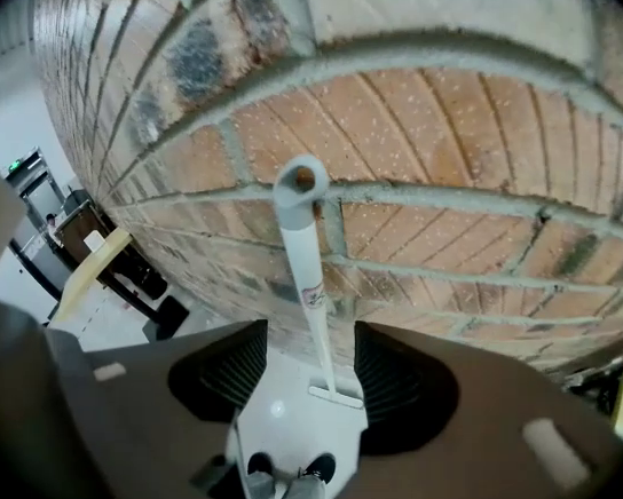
(1) Which is closer to where the photo was taken from, the spot at 332,222 or the wall at 465,144? Answer in a sentence.
Solution: For the spot at 332,222 versus the wall at 465,144, closer to the camera is the wall at 465,144.
(2) Give a pixel on the broom, and its distance along the optical axis in centimetres.
Solution: 299,236, 10cm
